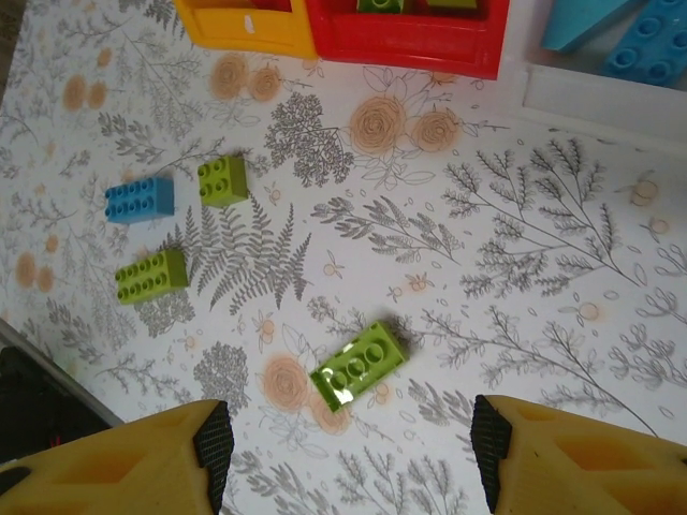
<question>If this photo were flipped top-to-bottom, would the light-blue plastic brick at (575, 20) be to the left or right of the light blue lego at (146, 199)?</question>
<answer>Right</answer>
<question>So that the arms' paths don't cross, which object should the left-hand arm in the image handle, the light-blue plastic brick at (575, 20) or the light blue lego at (146, 199)?</question>
<answer>The light blue lego</answer>
<question>With only the camera's flash lighting them and equally reflective surfaces, which should I tell someone will look dimmer, the light blue lego at (146, 199) or the light-blue plastic brick at (575, 20)?</question>
<answer>The light blue lego</answer>
<question>Would you be wrong to say the white container at (552, 88) is in neither the centre nor the right of the picture?</question>
<answer>Yes</answer>
